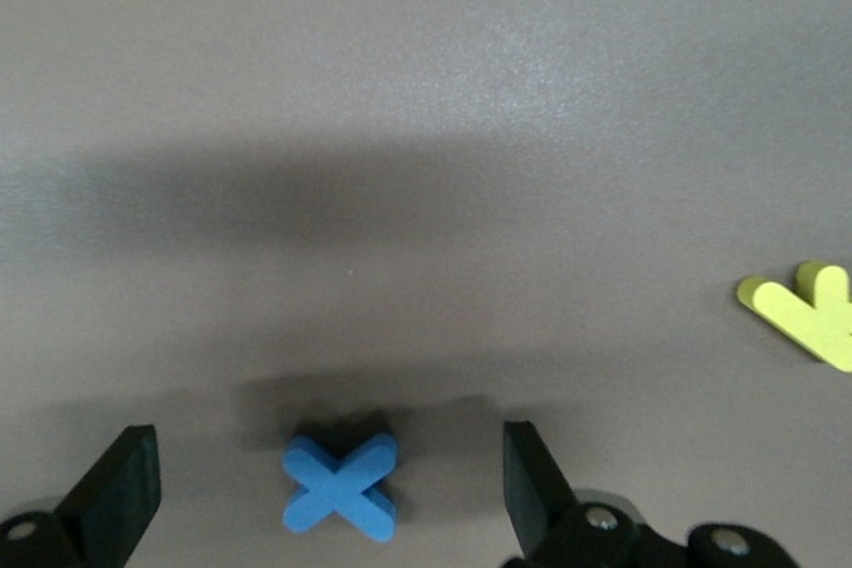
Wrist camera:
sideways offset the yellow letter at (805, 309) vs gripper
Right by 12.2 cm
